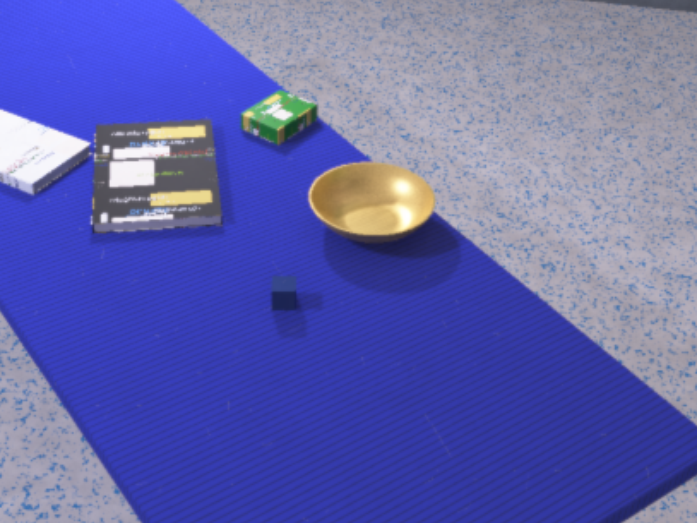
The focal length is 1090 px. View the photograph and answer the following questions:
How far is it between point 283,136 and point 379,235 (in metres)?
0.310

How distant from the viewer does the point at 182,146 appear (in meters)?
1.573

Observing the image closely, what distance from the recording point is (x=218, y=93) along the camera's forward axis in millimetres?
1727

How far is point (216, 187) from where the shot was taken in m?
1.495

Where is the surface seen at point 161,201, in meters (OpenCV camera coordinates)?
(-0.250, -0.080, 1.466)

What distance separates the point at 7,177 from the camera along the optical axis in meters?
1.505

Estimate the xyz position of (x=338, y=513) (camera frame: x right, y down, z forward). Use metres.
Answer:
(-0.010, 0.252, 1.083)

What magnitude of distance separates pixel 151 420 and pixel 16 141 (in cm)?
58.1

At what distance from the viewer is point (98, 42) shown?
184.8 cm

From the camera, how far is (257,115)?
1.626 m

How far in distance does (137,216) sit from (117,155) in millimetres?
154

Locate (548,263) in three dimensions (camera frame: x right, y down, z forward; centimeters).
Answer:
(47.6, 0.4, 256.4)

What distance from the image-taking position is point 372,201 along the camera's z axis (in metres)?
1.501

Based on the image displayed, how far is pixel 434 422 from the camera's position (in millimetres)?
1184

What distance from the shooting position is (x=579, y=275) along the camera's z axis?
253.1 centimetres

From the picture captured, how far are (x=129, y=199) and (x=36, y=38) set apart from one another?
1.748 feet
